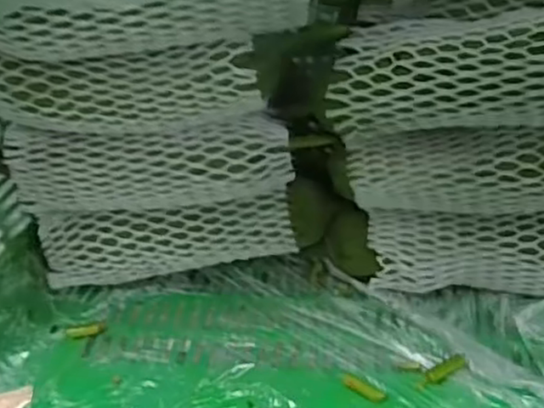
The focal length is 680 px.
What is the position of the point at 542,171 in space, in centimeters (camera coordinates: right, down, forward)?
(19.9, -2.4, 49.4)

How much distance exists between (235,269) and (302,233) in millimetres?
82

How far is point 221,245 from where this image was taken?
594mm

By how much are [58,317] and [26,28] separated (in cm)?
25.8

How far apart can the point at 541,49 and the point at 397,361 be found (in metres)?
0.26

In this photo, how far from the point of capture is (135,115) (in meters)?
0.53

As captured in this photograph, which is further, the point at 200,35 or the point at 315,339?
the point at 315,339

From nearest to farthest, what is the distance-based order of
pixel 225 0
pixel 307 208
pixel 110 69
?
pixel 225 0, pixel 110 69, pixel 307 208

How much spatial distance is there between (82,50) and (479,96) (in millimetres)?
282

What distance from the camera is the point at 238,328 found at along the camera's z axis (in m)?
0.58

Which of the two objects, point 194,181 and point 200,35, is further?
point 194,181

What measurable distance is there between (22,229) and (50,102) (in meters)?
0.15

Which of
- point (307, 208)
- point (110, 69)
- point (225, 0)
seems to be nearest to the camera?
point (225, 0)

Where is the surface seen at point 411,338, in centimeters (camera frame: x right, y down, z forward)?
(11.3, 10.9, 54.8)

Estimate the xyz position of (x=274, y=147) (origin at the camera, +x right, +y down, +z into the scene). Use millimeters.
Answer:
(2, -46, 550)

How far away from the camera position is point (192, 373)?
547mm

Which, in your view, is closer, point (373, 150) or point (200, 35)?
point (200, 35)

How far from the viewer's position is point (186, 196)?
564mm

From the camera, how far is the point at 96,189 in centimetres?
55.6

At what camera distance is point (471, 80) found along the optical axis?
47.7cm

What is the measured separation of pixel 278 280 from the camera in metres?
0.62

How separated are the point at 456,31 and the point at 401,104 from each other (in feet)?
0.21

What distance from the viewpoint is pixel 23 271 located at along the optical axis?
615 millimetres
